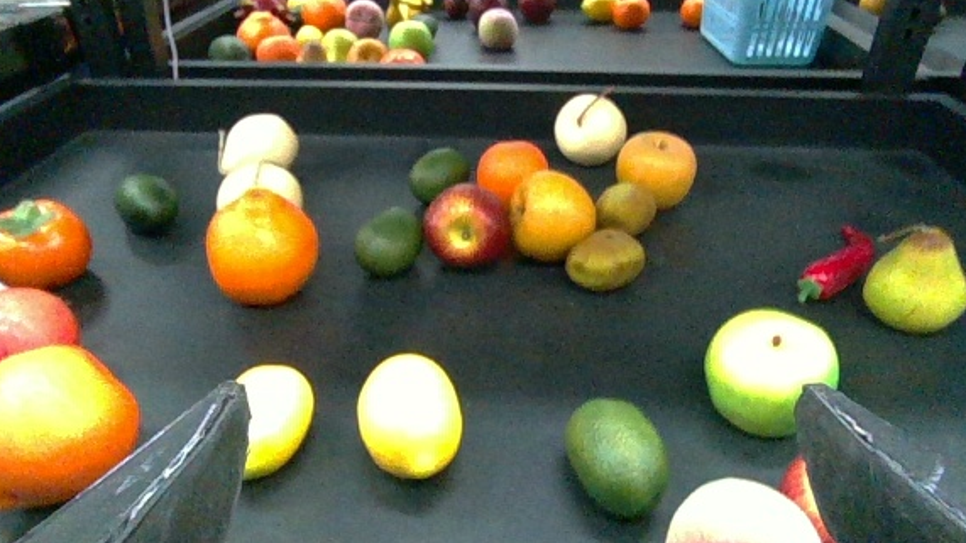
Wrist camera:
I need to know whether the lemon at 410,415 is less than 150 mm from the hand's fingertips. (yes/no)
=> No
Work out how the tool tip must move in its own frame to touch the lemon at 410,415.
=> Left: 41 mm, down: 231 mm, forward: 243 mm
